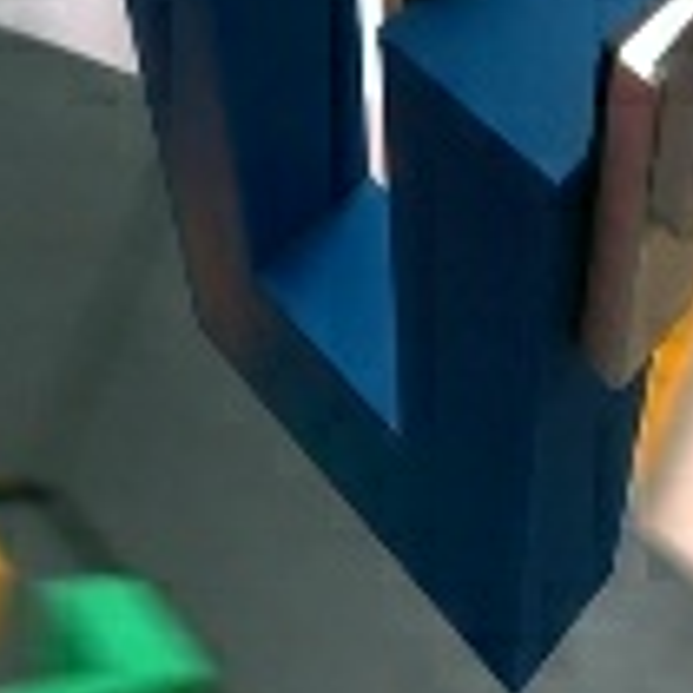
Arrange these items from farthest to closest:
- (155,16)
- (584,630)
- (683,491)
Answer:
(683,491), (584,630), (155,16)

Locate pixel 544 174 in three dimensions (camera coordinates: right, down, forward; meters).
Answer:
(0.023, -0.015, 0.118)

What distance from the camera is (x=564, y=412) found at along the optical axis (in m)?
0.145

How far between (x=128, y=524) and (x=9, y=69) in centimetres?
21.1

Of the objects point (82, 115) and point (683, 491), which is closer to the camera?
point (683, 491)

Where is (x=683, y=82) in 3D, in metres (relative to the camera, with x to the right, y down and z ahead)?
(0.035, -0.021, 0.105)

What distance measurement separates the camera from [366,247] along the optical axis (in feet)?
0.670

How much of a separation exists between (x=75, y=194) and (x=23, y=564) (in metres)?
0.184

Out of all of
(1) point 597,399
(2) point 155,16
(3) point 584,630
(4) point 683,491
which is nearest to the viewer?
(1) point 597,399

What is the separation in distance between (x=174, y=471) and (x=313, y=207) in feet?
1.353

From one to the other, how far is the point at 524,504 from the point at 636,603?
0.387 metres

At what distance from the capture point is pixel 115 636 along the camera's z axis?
0.488m

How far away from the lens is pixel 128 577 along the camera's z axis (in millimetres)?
574

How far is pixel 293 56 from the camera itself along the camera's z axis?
7.22 inches

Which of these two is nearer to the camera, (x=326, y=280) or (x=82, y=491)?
(x=326, y=280)

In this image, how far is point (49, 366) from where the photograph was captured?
625 mm

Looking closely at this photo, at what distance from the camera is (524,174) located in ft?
0.397

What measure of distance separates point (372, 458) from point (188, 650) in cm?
38.0

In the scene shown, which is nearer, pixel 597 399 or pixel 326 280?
pixel 597 399

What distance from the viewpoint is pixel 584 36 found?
0.129 meters

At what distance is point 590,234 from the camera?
126 mm

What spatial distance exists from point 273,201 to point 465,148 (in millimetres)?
73

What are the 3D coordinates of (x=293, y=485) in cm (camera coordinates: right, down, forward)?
(-2.8, 5.8, 58.1)
